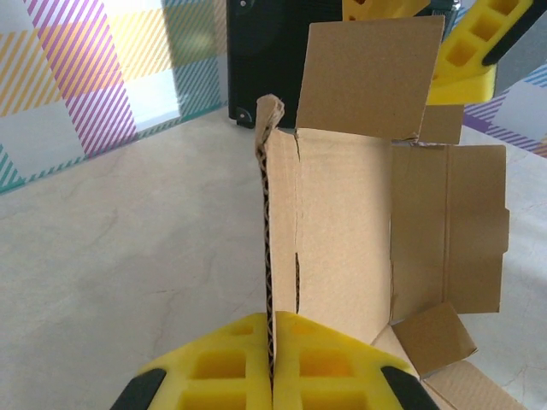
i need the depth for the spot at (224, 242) 0.384 m
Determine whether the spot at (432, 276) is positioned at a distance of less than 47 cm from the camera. Yes
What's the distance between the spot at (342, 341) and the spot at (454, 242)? 0.246 m
